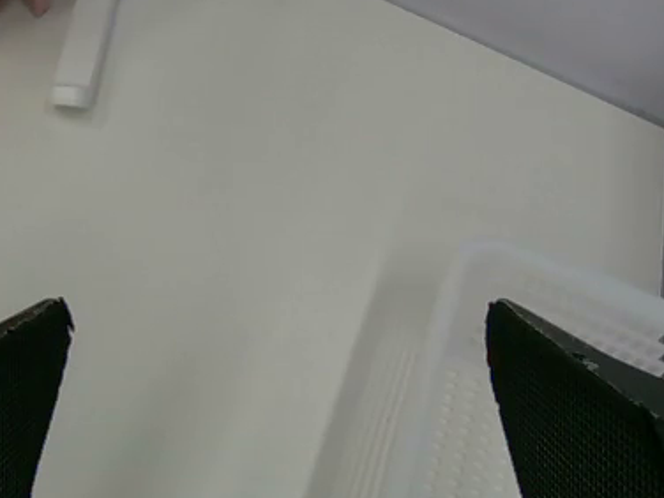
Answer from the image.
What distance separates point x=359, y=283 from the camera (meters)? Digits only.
0.534

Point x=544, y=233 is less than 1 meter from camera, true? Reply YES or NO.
YES.

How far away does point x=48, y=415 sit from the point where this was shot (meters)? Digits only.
0.137

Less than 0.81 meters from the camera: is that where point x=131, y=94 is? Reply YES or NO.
YES.

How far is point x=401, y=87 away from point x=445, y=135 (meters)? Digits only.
0.065

